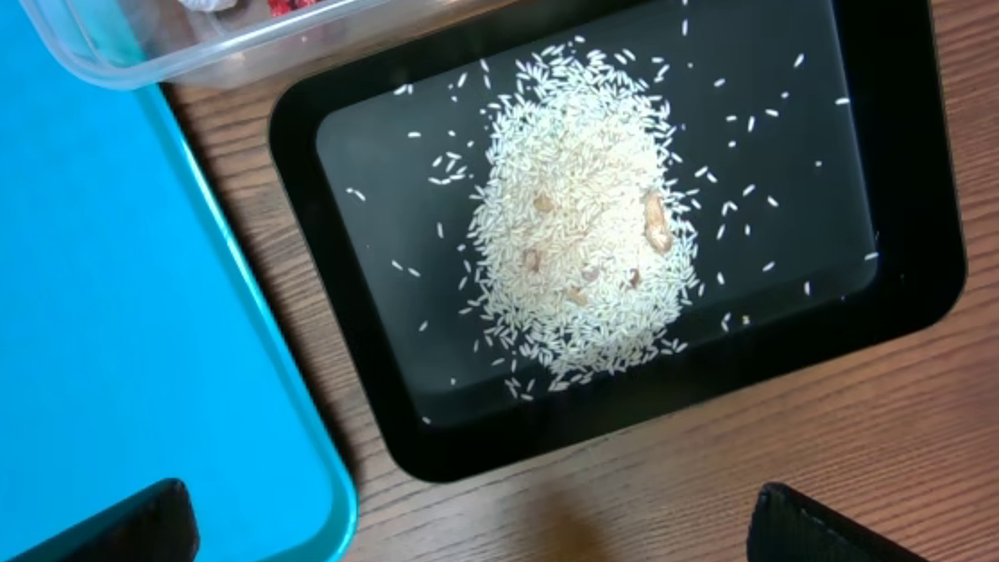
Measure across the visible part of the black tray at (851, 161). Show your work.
Real size ~ 28.2 cm
Opposite edges: (328, 294), (938, 92)
Size in pixels = sqrt((938 - 328)**2 + (294 - 92)**2) = 643 px
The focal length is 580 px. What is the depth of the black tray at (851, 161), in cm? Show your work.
Distance from the camera = focal length * real size / size in pixels = 580 * 28.2 / 643 = 25.4 cm
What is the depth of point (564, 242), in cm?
27.4
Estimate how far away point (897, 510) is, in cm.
32.3
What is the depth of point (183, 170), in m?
0.27
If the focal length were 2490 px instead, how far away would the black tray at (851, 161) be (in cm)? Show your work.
Distance from the camera = focal length * real size / size in pixels = 2490 * 28.2 / 643 = 109.2 cm
